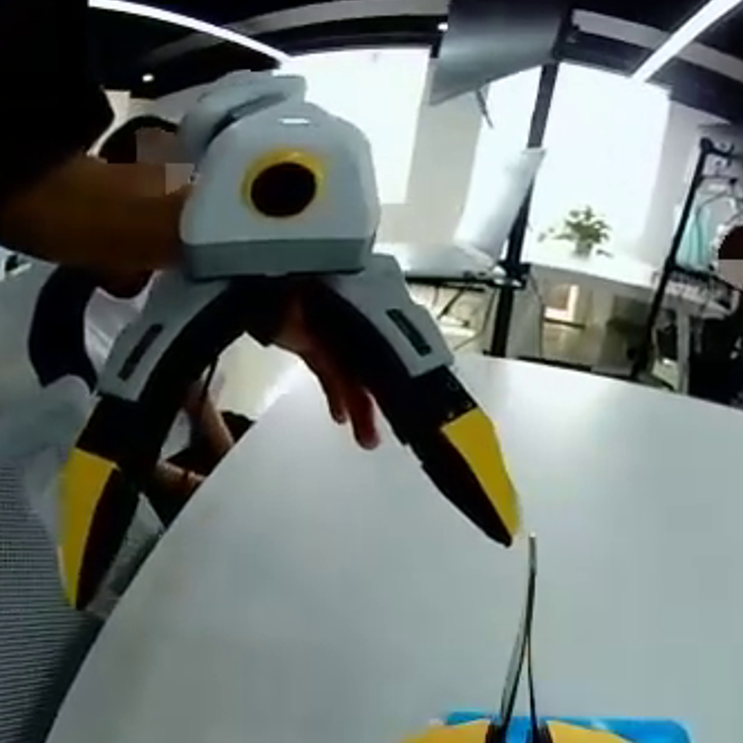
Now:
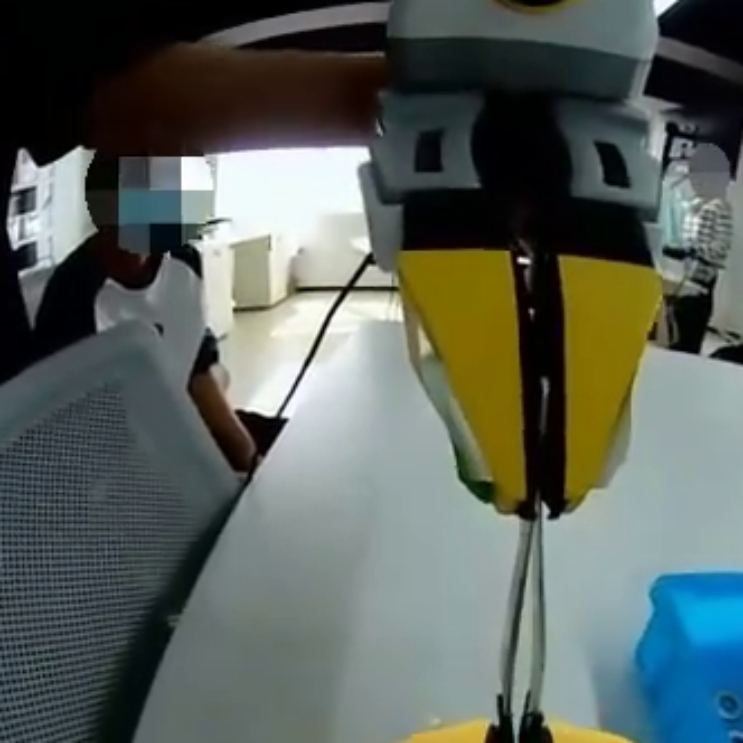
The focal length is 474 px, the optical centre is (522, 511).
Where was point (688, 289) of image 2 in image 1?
[712, 312]
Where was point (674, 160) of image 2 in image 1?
[708, 177]
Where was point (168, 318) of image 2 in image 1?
hidden
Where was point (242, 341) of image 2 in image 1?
hidden
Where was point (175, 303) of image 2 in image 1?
hidden
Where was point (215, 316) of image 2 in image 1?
hidden
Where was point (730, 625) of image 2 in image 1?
out of view
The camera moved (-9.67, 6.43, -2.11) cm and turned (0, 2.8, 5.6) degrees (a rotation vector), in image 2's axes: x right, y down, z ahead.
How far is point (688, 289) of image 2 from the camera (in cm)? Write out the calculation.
Same point in image 1: (712, 312)
Lens distortion: too large to triangulate
Depth ≈ 203.9 cm
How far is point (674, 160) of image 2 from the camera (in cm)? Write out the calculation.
Same point in image 1: (708, 177)
Lens distortion: too large to triangulate
Depth ≈ 150.3 cm
